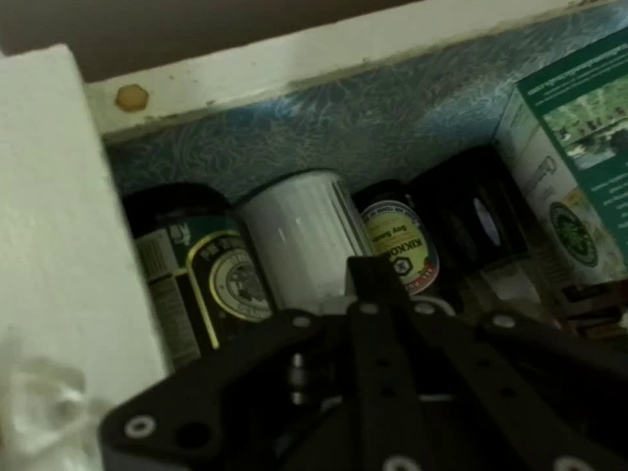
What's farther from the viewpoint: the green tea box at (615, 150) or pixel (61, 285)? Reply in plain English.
Between the green tea box at (615, 150) and pixel (61, 285), the one lying at greater depth is the green tea box at (615, 150).
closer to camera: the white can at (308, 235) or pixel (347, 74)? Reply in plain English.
Of the white can at (308, 235) and pixel (347, 74), the lower depth value goes to pixel (347, 74).
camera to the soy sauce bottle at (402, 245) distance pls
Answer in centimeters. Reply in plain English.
Looking through the camera, the soy sauce bottle at (402, 245) is about 30.7cm away.
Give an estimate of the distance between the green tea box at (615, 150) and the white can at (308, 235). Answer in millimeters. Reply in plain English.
The direct distance between the green tea box at (615, 150) and the white can at (308, 235) works out to 152mm.
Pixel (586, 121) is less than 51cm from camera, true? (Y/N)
Y.
